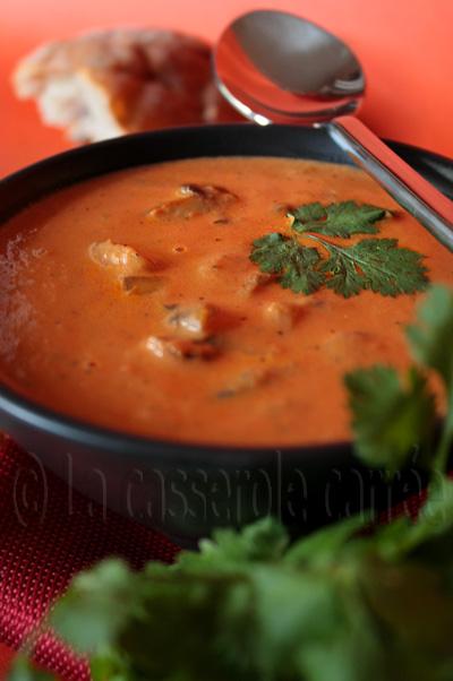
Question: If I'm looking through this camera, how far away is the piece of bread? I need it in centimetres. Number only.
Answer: 60.5

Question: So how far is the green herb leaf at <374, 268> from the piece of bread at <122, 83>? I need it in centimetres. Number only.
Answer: 20.4

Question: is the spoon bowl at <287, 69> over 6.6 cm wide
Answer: No.

